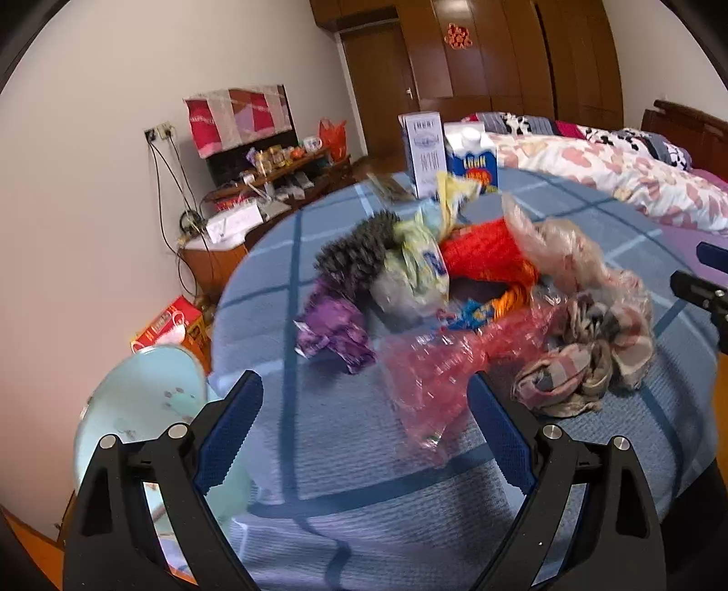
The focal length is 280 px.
distance from camera to the bowl @ (137, 409)? -> 25.8 cm from the camera.
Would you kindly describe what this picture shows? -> Crumpled plastic bags and cloths in various colours lie on a table with a blue checked covering in a room with wooden cupboards, with dark gripper parts in the foreground.
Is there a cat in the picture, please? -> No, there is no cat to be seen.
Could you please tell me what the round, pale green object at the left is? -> A bowl or basin
